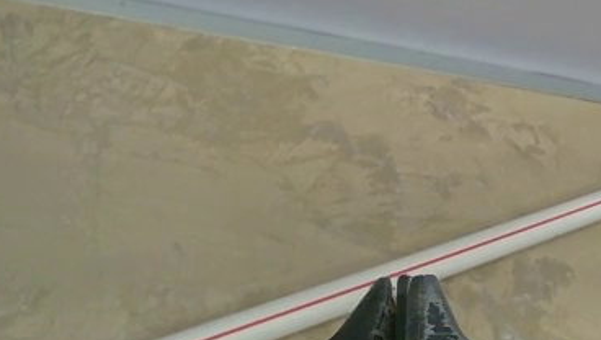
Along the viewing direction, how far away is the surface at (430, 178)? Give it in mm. 578 millimeters
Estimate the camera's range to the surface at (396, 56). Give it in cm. 63.2 centimeters
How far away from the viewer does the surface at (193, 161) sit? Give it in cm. 54.2 centimeters
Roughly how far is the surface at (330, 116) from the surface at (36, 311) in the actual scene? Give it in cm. 25.4 centimeters
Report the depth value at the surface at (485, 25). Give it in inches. 24.2 inches
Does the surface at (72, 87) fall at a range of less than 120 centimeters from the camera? yes
